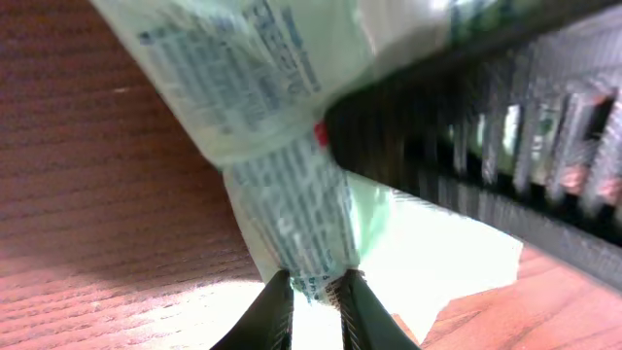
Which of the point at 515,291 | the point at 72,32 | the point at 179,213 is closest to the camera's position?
the point at 72,32

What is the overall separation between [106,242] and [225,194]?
1.25 inches

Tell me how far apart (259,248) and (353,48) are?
0.195 feet

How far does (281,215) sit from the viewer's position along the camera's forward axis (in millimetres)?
87

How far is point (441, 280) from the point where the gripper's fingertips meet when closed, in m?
0.057

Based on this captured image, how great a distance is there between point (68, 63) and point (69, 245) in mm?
43

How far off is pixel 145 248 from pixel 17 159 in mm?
33

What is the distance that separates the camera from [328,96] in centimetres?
7.7

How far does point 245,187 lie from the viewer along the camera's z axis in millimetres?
82

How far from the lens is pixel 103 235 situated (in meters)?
0.078

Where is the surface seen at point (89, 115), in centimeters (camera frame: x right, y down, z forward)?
(-4.8, -1.3, 6.7)

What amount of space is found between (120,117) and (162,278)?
1.79 inches

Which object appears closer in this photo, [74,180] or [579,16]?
[579,16]

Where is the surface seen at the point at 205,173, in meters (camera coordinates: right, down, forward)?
(-0.027, 0.000, 0.080)

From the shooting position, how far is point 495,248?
12.5cm

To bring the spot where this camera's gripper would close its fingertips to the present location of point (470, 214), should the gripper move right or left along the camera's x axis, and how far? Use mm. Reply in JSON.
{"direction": "right", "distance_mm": 31}

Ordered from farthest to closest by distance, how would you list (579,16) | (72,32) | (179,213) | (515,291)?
1. (515,291)
2. (179,213)
3. (72,32)
4. (579,16)

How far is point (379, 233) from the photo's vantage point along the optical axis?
100 mm

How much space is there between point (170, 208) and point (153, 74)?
33 millimetres

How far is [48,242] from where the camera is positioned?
7.4cm

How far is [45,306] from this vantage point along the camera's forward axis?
8.0cm

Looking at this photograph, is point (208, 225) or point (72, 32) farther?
point (208, 225)

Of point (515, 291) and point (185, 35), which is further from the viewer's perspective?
point (515, 291)

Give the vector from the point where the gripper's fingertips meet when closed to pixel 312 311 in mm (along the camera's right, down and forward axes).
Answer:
(1, 11, 8)

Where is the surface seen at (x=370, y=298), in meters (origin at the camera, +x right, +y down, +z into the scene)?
(0.013, 0.029, 0.073)

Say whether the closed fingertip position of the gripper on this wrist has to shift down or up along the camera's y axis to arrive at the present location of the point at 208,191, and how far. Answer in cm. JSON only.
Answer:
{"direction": "up", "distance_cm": 3.0}

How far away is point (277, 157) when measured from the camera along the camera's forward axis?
0.081m
